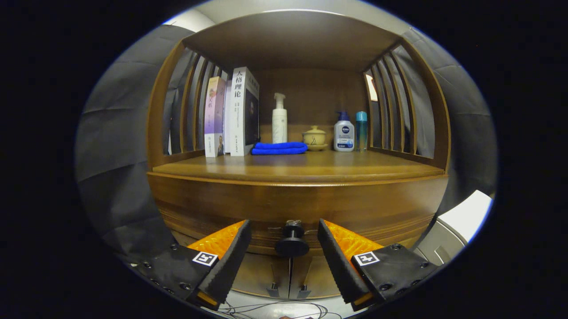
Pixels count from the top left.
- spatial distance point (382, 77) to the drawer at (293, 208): 0.48m
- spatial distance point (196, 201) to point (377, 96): 0.56m
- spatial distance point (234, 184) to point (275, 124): 0.27m
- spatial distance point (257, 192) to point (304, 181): 0.06m
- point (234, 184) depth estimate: 0.17m
